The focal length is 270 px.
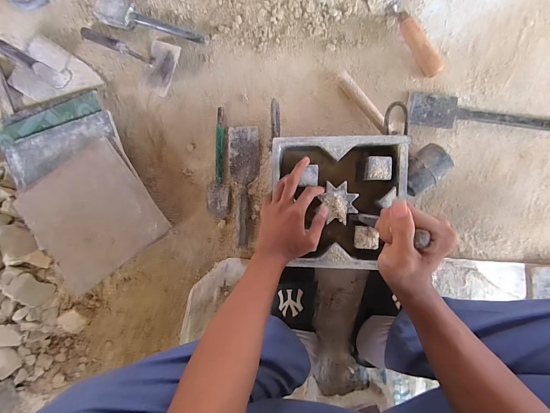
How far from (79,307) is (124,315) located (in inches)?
4.39

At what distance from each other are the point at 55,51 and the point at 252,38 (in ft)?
1.613

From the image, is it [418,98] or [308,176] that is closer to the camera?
[308,176]

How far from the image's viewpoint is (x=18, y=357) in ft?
2.129

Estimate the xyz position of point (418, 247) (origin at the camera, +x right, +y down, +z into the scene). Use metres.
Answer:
(0.146, 0.041, 0.274)

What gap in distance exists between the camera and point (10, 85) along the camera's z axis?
2.217ft

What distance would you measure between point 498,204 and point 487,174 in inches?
2.68

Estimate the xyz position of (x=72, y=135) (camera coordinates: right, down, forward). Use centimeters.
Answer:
(-45.6, -16.0, 60.9)

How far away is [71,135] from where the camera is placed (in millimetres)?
609

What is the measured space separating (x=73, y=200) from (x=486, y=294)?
90.7cm

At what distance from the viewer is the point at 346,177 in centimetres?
54.4

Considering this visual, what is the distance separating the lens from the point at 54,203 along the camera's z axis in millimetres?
590

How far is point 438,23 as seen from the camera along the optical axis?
1.842 feet

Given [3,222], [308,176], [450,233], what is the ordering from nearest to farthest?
[450,233] < [308,176] < [3,222]

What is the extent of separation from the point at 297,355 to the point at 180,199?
42.2cm

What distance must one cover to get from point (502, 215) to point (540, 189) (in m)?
0.088

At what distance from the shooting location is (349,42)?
0.582m

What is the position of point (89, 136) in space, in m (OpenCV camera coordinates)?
(-0.422, -0.159, 0.617)

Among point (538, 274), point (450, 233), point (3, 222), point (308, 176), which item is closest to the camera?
point (450, 233)

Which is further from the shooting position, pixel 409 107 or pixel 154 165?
pixel 154 165

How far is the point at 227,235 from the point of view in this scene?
641 millimetres

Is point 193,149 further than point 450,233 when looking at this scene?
Yes

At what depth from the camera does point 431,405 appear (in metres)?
0.432
